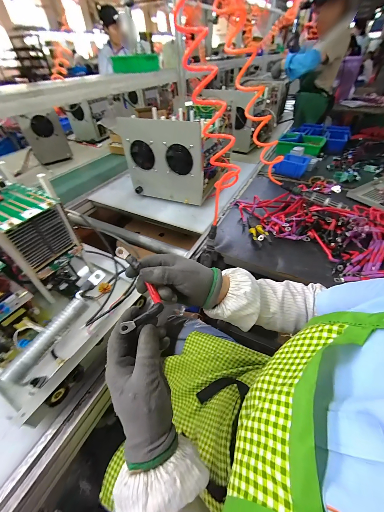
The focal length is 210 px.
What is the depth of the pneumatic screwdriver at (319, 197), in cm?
77.0
